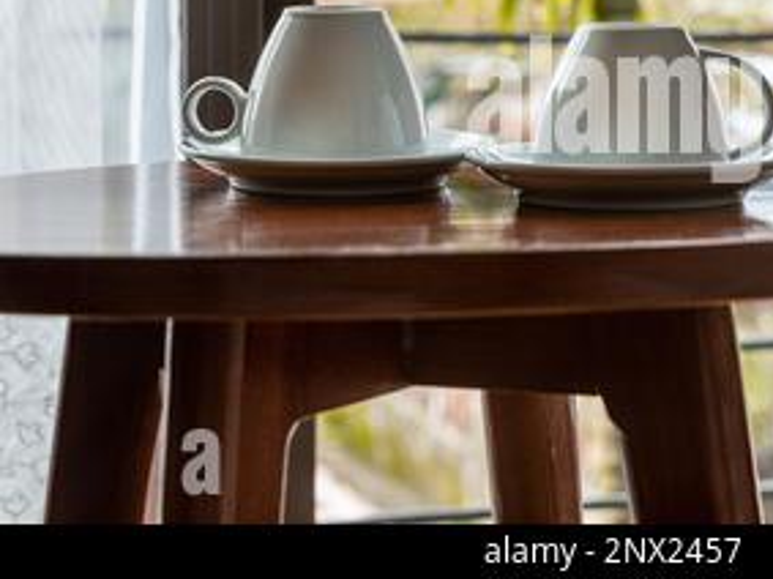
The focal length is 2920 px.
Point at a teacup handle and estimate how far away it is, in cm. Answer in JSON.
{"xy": [763, 91], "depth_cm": 138.4}
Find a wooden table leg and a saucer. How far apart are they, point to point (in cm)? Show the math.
Wooden table leg: at (681, 416), depth: about 131.3 cm
Saucer: at (626, 178), depth: about 132.8 cm
Difference in the image plane: about 10.9 cm
Depth difference = 132.8 - 131.3 = 1.5 cm
Straight-line distance = sqrt(difference in the image plane^2 + depth difference^2) = sqrt(10.9^2 + 1.5^2) = 11.0 cm
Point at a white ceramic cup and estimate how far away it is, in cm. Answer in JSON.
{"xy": [320, 91], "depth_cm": 137.8}
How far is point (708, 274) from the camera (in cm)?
123.8
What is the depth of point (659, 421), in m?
1.32
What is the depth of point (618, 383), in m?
1.33
